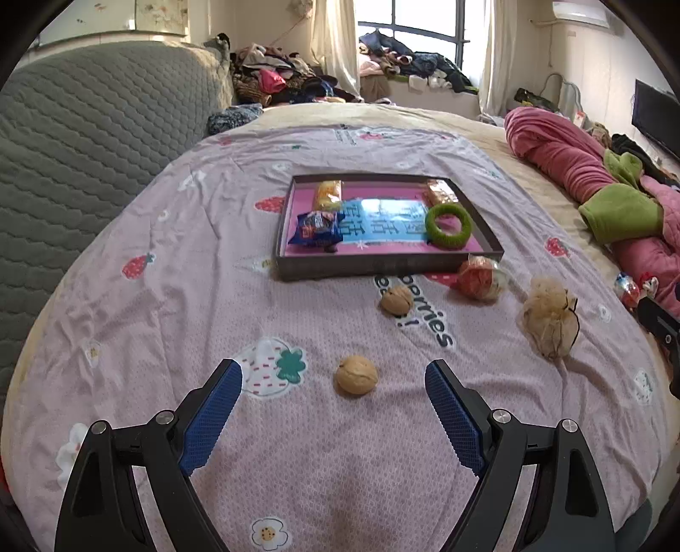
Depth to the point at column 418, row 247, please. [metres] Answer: About 0.347 m from the camera.
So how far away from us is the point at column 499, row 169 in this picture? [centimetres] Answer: Roughly 57.8 cm.
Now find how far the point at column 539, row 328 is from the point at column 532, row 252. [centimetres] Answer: Around 18.4 cm, point to point.
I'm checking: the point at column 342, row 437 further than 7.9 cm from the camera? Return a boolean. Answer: true
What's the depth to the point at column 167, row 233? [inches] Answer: 14.6 in, roughly.
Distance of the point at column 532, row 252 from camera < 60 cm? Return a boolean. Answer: true
